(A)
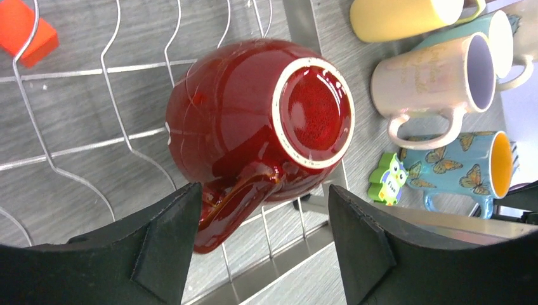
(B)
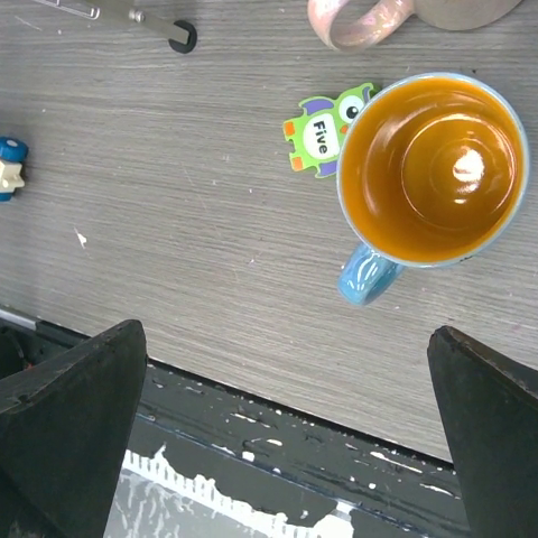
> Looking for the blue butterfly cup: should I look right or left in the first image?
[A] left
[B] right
B
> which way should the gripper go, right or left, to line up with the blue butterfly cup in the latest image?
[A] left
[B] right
B
